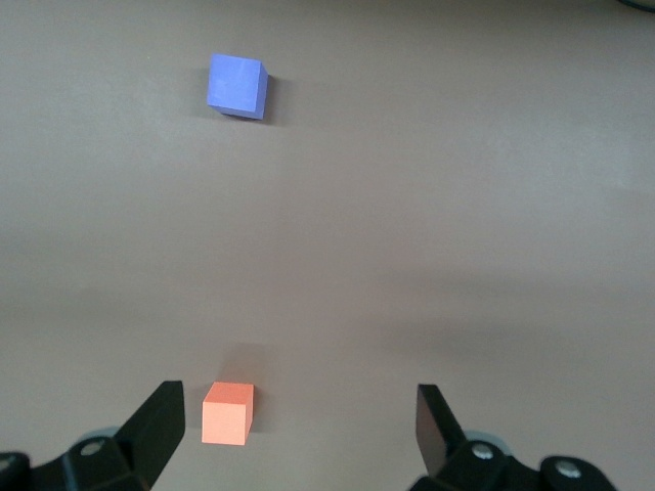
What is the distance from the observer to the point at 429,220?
56.2 cm

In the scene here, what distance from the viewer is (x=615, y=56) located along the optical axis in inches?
20.83

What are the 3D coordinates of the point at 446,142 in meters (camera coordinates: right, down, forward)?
(0.160, -0.144, 0.544)

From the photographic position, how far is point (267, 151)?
0.54 meters

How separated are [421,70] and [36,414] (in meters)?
0.76

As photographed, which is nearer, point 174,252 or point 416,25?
point 416,25

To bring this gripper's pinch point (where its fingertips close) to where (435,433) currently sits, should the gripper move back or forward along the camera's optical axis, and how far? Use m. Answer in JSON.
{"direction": "back", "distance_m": 0.044}

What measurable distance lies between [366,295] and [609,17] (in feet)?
1.62

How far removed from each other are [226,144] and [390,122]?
0.739 ft

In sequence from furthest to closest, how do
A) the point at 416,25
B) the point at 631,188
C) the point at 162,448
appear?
1. the point at 631,188
2. the point at 416,25
3. the point at 162,448

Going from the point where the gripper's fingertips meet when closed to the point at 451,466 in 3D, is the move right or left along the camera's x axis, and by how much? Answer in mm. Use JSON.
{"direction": "right", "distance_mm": 42}

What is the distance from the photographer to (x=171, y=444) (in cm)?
13.9

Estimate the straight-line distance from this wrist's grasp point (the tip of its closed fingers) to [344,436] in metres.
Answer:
0.51

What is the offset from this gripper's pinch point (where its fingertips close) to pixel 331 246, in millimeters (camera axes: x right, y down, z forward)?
(12, -61, 403)

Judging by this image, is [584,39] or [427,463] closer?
[427,463]

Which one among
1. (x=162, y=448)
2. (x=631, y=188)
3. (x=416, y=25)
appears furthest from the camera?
(x=631, y=188)

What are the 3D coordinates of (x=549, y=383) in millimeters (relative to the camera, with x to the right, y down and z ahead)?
(339, 211, 608)

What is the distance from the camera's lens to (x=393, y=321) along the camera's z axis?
0.59m

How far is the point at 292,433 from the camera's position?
61.6 cm

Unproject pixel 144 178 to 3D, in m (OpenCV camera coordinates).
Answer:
(-0.257, -0.095, 0.546)

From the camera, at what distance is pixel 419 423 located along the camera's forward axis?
141mm

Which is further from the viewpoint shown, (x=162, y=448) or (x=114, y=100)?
(x=114, y=100)

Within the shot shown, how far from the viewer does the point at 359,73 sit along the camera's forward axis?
0.53 metres

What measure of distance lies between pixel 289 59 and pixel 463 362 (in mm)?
502

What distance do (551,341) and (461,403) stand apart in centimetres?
16.6

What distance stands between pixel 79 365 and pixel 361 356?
426mm

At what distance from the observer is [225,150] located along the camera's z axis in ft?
1.78
